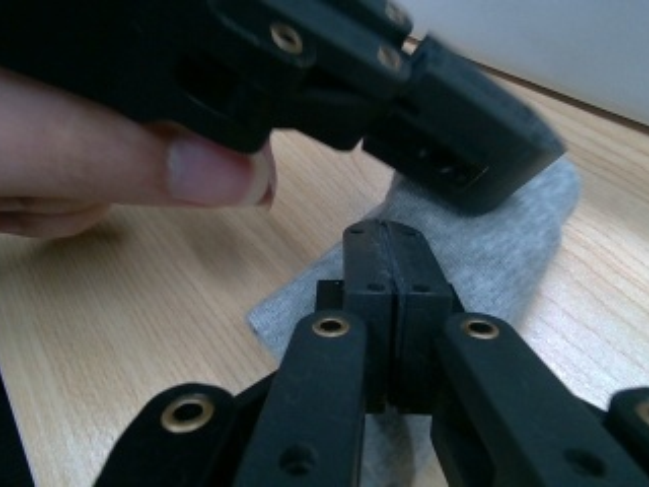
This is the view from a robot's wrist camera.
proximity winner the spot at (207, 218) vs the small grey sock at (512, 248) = The small grey sock at (512, 248).
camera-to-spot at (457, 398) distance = 6.8cm.
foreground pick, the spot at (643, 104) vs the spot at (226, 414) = The spot at (226, 414).
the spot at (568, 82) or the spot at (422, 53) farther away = The spot at (568, 82).
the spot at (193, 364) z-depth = 12.9cm.
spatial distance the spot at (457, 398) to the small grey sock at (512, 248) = 4.1cm.
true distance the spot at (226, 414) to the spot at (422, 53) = 7.2cm.
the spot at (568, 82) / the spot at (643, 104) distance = 2.7cm.
